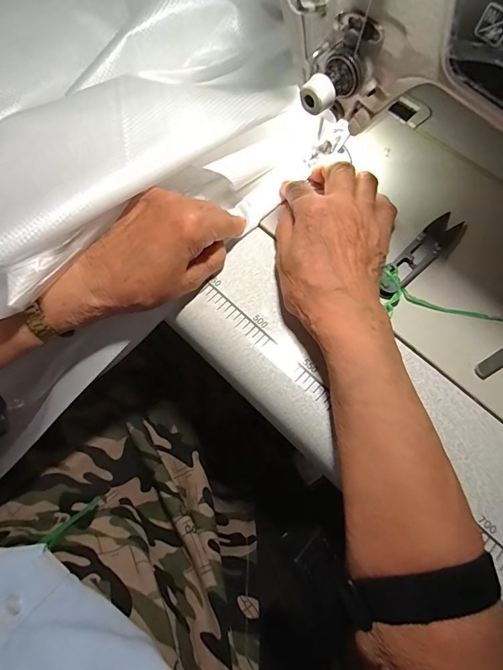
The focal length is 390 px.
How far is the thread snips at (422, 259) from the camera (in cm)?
30.6
